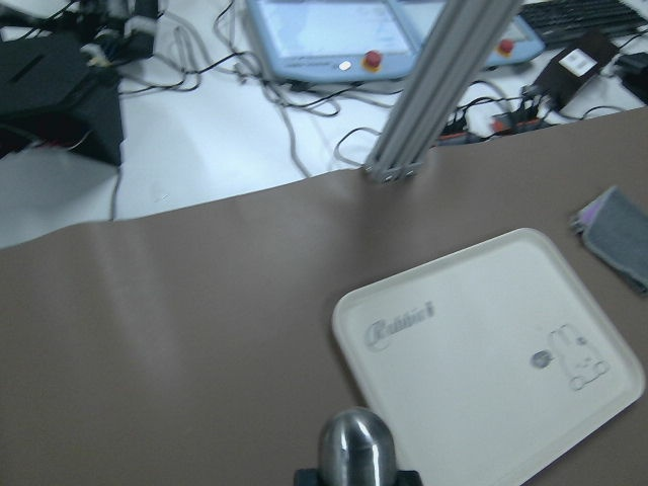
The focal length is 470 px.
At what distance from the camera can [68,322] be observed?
17.35 inches

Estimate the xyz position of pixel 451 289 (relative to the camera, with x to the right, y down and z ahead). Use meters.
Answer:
(0.161, 0.055, 0.602)

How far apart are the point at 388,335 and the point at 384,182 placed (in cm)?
22.8

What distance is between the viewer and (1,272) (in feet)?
1.482

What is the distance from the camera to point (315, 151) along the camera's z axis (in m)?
0.748

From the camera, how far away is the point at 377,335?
529mm

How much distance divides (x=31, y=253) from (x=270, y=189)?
0.907ft

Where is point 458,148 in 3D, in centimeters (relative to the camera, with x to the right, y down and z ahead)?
(21.8, -15.9, 76.9)

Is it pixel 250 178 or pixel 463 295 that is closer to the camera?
pixel 463 295

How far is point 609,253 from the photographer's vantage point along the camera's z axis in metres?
0.666

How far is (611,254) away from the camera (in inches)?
26.23

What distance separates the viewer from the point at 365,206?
2.106 ft

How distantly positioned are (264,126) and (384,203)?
0.249 m

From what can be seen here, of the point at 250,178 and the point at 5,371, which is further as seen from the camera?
the point at 250,178

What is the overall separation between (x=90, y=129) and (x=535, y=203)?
642 mm

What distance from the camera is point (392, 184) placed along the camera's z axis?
0.676 m

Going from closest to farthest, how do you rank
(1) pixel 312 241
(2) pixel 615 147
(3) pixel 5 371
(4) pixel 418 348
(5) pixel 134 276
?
(3) pixel 5 371 → (5) pixel 134 276 → (4) pixel 418 348 → (1) pixel 312 241 → (2) pixel 615 147

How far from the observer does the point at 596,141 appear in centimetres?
89.8

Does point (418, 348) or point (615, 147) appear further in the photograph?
point (615, 147)

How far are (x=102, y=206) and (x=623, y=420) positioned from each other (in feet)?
2.252

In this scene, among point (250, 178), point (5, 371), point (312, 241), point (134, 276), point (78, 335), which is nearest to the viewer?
point (5, 371)

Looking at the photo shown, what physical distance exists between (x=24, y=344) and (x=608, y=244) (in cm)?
72.5

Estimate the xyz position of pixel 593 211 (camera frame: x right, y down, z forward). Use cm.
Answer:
(39.7, -5.1, 69.3)
